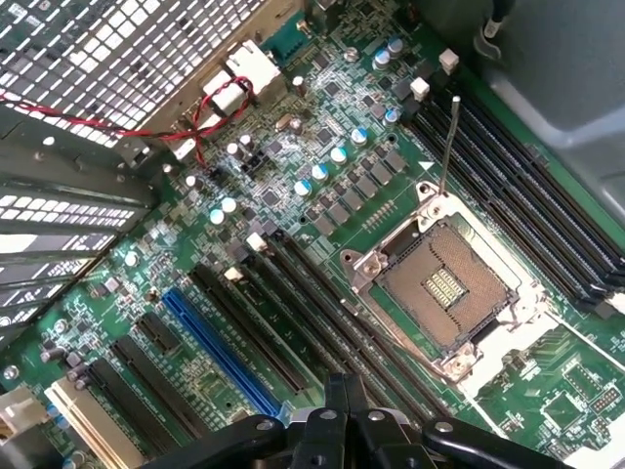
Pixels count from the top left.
Q1. width of the empty processor socket? No need to be exact.
A1. 2 inches

Q2. Give me the range from the camera to the empty processor socket. No need to be exact.
A2. 8 inches

